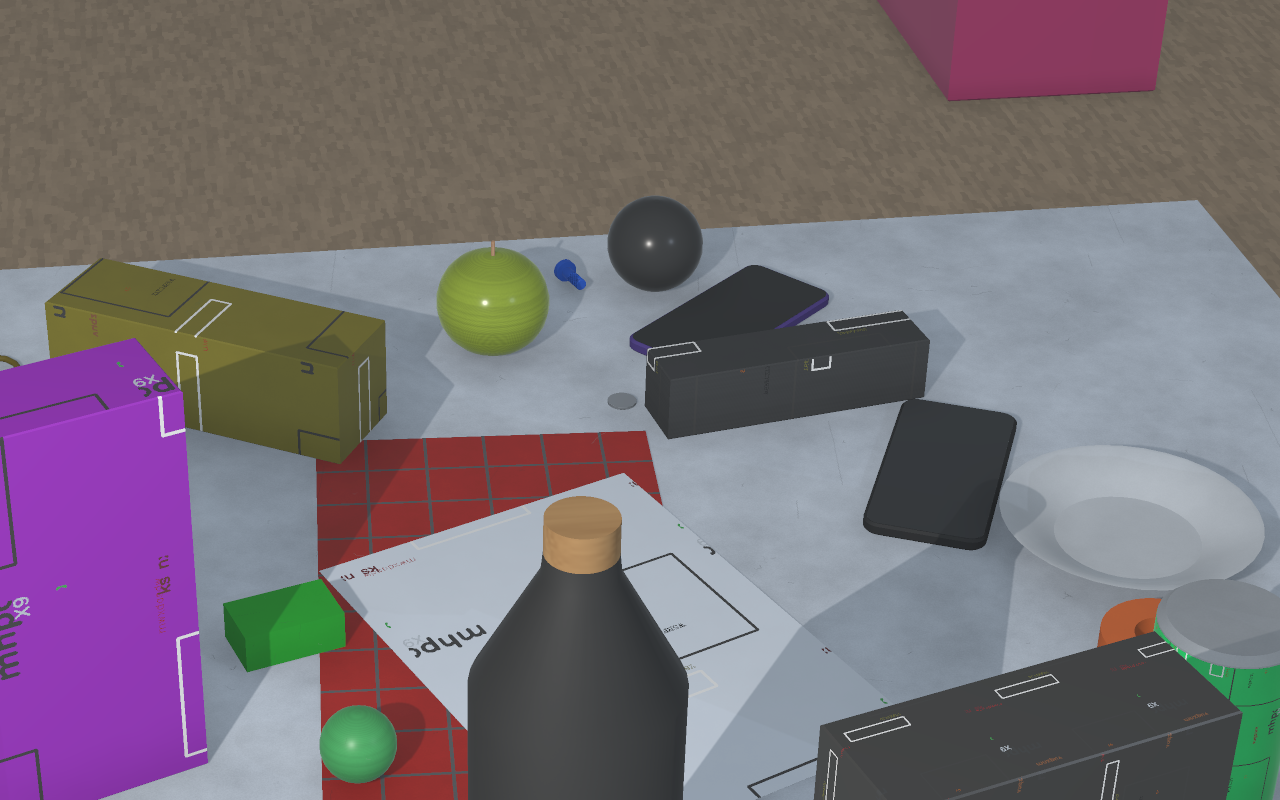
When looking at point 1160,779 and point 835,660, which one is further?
point 835,660

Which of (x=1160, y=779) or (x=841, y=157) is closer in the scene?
(x=1160, y=779)

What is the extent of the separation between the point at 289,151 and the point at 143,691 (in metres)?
2.86

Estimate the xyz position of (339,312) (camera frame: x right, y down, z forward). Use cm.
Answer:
(-18.8, -5.5, 160.0)

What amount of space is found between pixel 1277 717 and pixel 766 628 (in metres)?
0.30

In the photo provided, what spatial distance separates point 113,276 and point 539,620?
734 millimetres

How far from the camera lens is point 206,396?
158.8 cm

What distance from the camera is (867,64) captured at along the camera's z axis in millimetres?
4447

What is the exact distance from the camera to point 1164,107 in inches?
170.55

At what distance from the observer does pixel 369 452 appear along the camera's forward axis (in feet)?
5.21

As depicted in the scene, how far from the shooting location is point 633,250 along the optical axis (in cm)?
174.5

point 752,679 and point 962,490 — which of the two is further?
point 962,490

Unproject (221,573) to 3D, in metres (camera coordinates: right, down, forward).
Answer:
(-0.242, 0.100, 1.473)

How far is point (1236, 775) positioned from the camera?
1.28m

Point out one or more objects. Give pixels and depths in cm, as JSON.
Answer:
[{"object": "box", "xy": [236, 355], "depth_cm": 156.4}]

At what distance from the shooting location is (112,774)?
4.248 ft

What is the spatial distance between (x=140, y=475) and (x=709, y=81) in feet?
10.55

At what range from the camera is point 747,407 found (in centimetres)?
162.4
